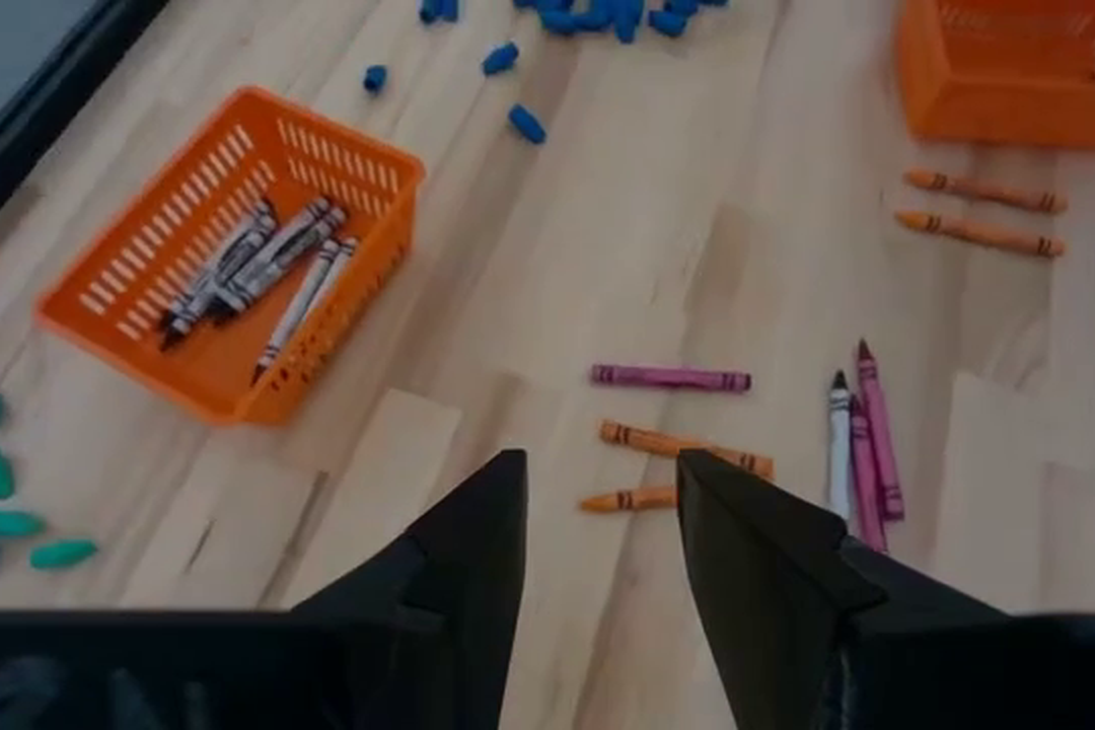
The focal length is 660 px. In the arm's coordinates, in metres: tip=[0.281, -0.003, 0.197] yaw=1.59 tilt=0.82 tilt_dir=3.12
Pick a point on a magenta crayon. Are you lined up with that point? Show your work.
Magenta crayon: pixel (672, 380)
Spot straight below the gripper: (562, 620)
Gap right in the image ≈ 0.055 m
Gap up in the image ≈ 0.111 m
Image right, in the arm's axes = (cos(yaw), sin(yaw)) = (cos(1.59), sin(1.59)) = (-0.019, 1.000)
Image up, in the arm's axes = (-sin(yaw), cos(yaw)) = (-1.000, -0.019)
Move = gap right × image right + gap up × image up = 0.055 × (-0.019, 1.000) + 0.111 × (-1.000, -0.019) = (-0.112, 0.053) m
New position = tip + move = (0.281, -0.003) + (-0.112, 0.053) = (0.169, 0.050) m
Distance to move = √((-0.112)² + 0.053²) = 0.124 m
Lined up (within 0.02 m)? 0.124 ≥ 0.02, so no
